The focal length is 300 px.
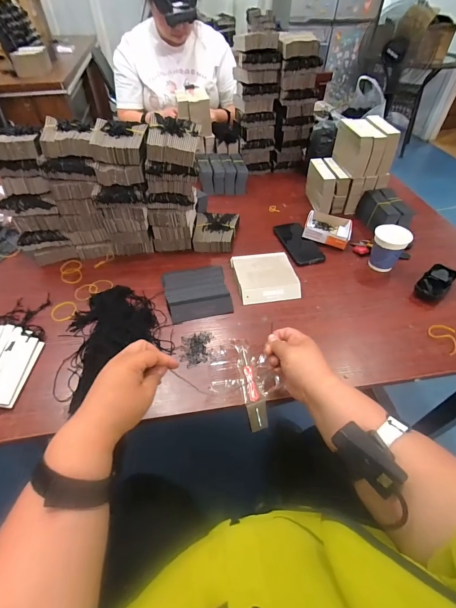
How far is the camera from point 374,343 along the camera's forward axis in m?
0.591

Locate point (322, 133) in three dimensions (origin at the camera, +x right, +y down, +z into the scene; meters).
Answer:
(0.289, -0.521, 0.925)

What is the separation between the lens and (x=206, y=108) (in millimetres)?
926

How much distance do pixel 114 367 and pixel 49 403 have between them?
23.6 centimetres

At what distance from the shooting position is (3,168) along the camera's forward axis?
1.985 feet

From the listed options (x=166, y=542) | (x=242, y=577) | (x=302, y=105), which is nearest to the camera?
(x=242, y=577)

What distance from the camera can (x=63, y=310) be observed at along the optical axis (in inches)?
24.69

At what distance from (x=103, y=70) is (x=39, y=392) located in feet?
7.447

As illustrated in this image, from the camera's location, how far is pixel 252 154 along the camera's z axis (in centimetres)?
98.7

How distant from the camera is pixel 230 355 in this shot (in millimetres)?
555

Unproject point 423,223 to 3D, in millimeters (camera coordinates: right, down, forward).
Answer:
(562, -231, 869)

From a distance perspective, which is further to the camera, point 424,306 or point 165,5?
point 165,5

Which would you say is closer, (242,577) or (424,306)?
(242,577)

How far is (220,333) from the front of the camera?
593 mm

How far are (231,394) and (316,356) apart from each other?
0.165m

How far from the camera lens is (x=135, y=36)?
1.157 meters

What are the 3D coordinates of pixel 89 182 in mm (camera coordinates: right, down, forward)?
(-290, -253, 632)

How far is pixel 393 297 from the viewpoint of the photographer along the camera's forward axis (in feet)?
2.197

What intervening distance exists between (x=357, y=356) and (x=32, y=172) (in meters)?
0.745

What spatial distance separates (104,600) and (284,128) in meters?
1.198

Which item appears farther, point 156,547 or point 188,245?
point 188,245

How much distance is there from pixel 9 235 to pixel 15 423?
1.793ft

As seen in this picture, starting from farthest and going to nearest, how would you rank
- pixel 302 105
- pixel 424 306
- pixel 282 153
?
pixel 282 153
pixel 302 105
pixel 424 306
